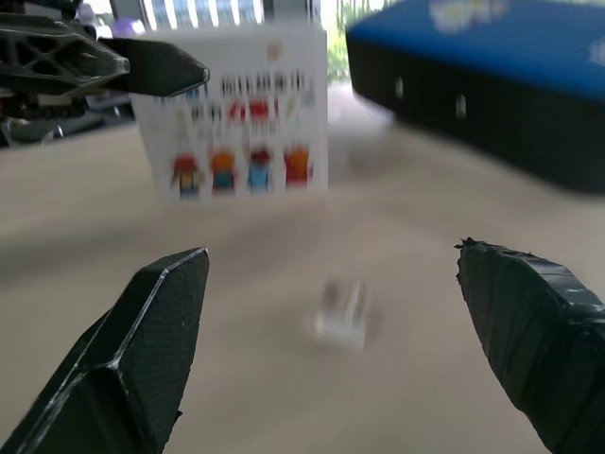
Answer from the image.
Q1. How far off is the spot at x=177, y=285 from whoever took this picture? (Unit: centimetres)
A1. 8.1

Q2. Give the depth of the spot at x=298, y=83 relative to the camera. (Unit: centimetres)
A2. 31.1

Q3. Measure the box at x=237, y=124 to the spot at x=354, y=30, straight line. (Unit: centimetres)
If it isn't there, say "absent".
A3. 23.6

